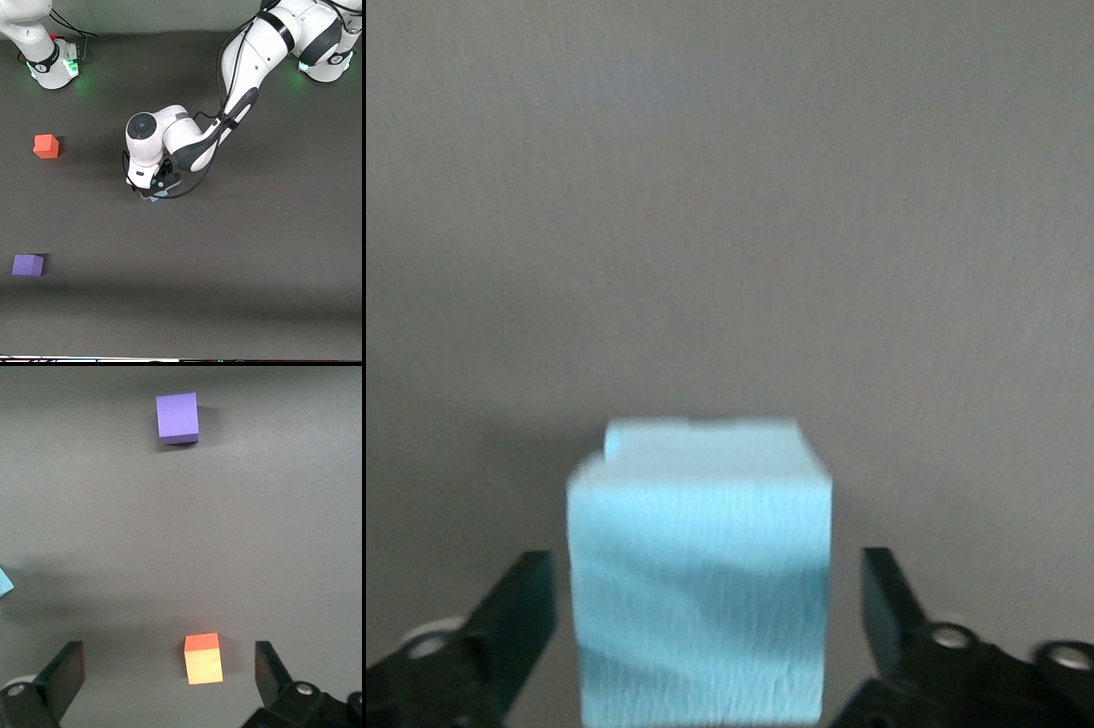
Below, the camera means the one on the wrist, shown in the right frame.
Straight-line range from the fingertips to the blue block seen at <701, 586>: 2.9 centimetres.
